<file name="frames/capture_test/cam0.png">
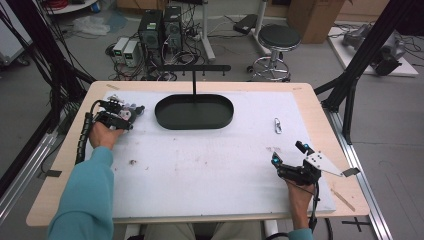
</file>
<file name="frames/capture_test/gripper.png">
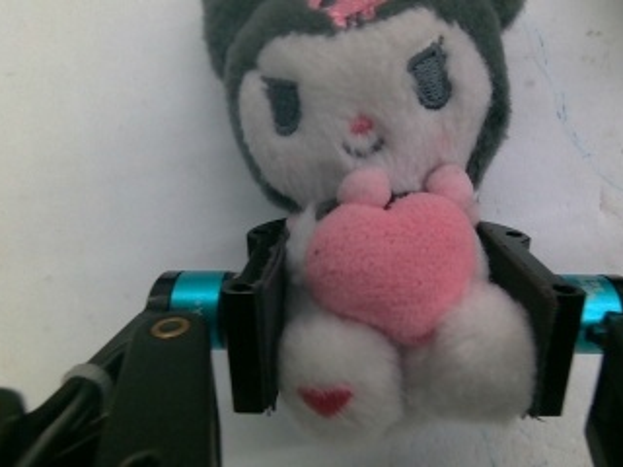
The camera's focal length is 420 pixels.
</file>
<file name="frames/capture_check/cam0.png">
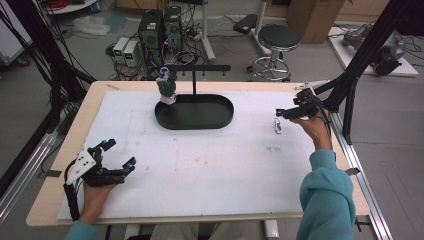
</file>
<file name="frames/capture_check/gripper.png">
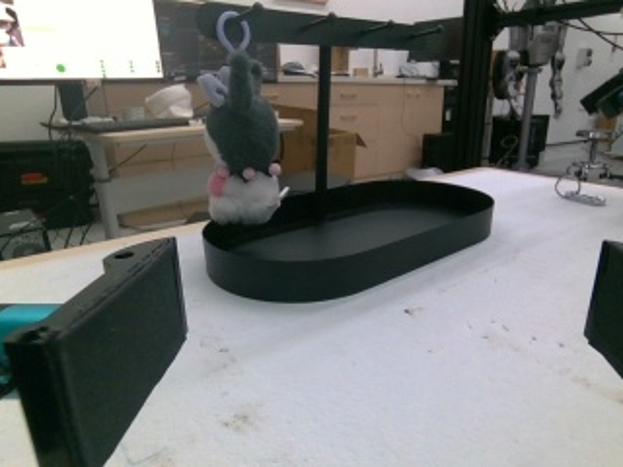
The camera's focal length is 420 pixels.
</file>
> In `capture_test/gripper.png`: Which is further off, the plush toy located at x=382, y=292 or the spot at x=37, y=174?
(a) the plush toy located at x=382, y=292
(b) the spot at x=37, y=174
(b) the spot at x=37, y=174
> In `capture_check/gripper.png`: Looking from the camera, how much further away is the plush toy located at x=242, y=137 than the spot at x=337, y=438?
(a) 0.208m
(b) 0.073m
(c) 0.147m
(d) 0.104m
(c) 0.147m
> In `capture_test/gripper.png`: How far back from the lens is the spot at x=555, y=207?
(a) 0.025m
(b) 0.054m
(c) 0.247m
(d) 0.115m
(d) 0.115m
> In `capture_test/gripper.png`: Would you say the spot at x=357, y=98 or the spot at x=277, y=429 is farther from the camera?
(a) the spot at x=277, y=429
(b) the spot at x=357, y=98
(a) the spot at x=277, y=429
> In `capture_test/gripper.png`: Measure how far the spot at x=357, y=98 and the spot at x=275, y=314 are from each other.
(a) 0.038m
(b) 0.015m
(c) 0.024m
(a) 0.038m
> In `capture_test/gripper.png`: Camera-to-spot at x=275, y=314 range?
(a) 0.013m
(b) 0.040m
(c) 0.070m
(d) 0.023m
(c) 0.070m
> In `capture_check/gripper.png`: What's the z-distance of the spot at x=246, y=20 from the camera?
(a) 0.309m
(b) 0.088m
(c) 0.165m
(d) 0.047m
(a) 0.309m
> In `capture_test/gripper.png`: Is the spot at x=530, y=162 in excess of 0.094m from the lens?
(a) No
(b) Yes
(b) Yes
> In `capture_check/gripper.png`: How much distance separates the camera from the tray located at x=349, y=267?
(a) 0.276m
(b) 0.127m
(a) 0.276m
